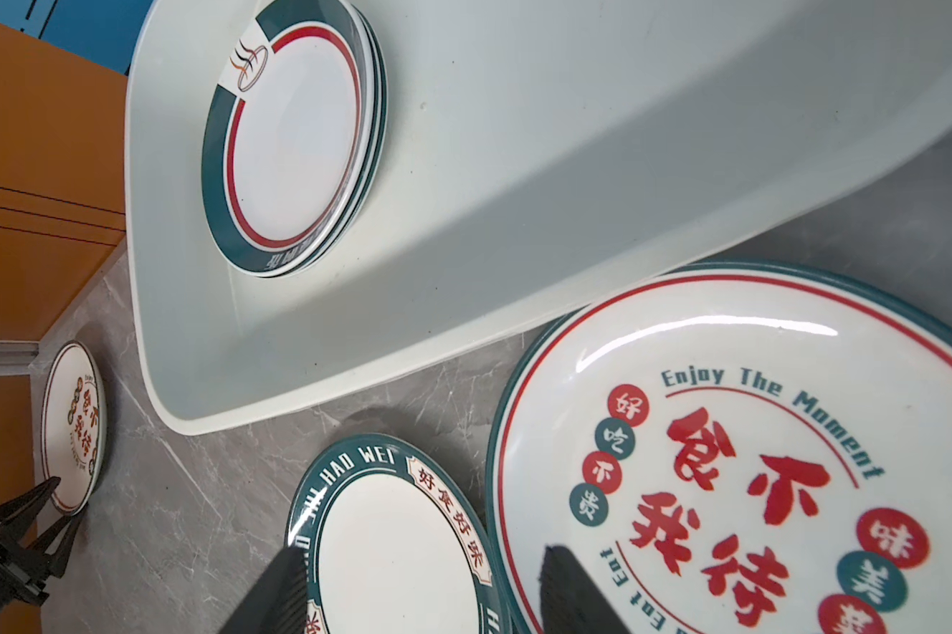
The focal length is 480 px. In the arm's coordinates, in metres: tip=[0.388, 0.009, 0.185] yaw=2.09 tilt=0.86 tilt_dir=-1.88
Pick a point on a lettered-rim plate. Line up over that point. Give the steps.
Lettered-rim plate: pixel (889, 537)
Spot straight below the gripper: (635, 449)
Offset right in the picture ~ 0.084 m
Offset up in the picture ~ -0.019 m
Picture right, in the arm's axes = (cos(yaw), sin(yaw)) = (cos(2.09), sin(2.09)) = (-0.496, 0.868)
Picture up, in the arm's axes = (-sin(yaw), cos(yaw)) = (-0.868, -0.496)
Move = offset right * picture right + offset up * picture up = 0.084 * (-0.496, 0.868) + (-0.019) * (-0.868, -0.496) = (-0.025, 0.082) m
Target = tip + move = (0.388, 0.009) + (-0.025, 0.082) = (0.363, 0.091) m
Length of the move = sqrt((-0.025)**2 + 0.082**2) = 0.086 m
Already lined up (within 0.02 m)? 0.086 >= 0.02, so no
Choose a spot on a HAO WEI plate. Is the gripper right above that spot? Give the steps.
HAO WEI plate: pixel (841, 529)
Spot straight below the gripper: (635, 449)
Offset right in the picture ~ 0.071 m
Offset up in the picture ~ -0.020 m
Picture right, in the arm's axes = (cos(yaw), sin(yaw)) = (cos(2.09), sin(2.09)) = (-0.496, 0.868)
Picture up, in the arm's axes = (-sin(yaw), cos(yaw)) = (-0.868, -0.496)
Move = offset right * picture right + offset up * picture up = 0.071 * (-0.496, 0.868) + (-0.020) * (-0.868, -0.496) = (-0.018, 0.072) m
Target = tip + move = (0.388, 0.009) + (-0.018, 0.072) = (0.370, 0.081) m
Length of the move = sqrt((-0.018)**2 + 0.072**2) = 0.074 m
Lined up (within 0.02 m)? 0.074 >= 0.02, so no
